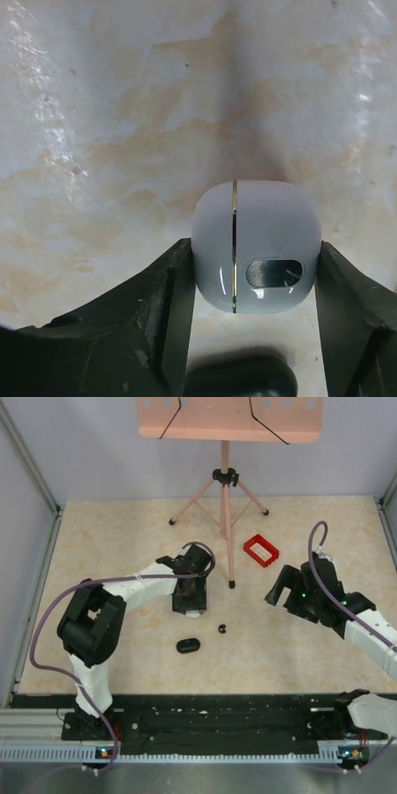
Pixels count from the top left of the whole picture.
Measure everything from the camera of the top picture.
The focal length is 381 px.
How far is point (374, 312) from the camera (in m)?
0.084
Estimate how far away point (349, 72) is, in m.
0.129
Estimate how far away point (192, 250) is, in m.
0.129
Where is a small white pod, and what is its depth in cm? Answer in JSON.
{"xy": [254, 247], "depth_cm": 12.0}
